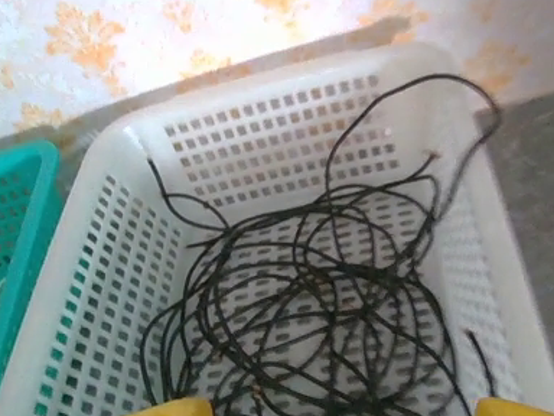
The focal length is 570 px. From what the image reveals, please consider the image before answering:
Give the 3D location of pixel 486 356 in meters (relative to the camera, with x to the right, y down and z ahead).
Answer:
(0.103, 0.073, 0.266)

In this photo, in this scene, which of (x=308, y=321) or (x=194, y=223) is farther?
(x=194, y=223)

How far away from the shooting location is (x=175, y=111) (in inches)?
16.76

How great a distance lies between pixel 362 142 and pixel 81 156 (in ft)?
0.789

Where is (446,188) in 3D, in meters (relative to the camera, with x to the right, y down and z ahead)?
(0.105, -0.012, 0.340)

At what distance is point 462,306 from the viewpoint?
0.310 m

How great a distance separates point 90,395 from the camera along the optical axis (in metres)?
0.338

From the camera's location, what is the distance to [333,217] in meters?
0.426

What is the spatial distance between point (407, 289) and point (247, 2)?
0.227 meters

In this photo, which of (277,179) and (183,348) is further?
(277,179)

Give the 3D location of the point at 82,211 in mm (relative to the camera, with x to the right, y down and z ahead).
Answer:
(-126, 2, 385)

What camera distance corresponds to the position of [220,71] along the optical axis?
0.442 metres

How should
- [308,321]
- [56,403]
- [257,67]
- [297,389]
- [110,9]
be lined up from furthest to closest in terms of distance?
1. [257,67]
2. [110,9]
3. [308,321]
4. [297,389]
5. [56,403]

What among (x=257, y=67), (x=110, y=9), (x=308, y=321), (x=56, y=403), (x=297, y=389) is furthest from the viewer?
(x=257, y=67)

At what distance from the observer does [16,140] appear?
48.5 centimetres

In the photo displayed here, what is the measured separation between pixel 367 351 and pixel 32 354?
187mm

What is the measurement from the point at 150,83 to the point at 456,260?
10.64 inches

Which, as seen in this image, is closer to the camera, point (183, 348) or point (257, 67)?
point (183, 348)

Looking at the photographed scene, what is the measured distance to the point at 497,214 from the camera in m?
0.266

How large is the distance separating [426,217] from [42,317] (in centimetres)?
25.1

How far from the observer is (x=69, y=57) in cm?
43.1

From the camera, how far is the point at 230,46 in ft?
1.402

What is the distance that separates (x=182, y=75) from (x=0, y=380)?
244 millimetres
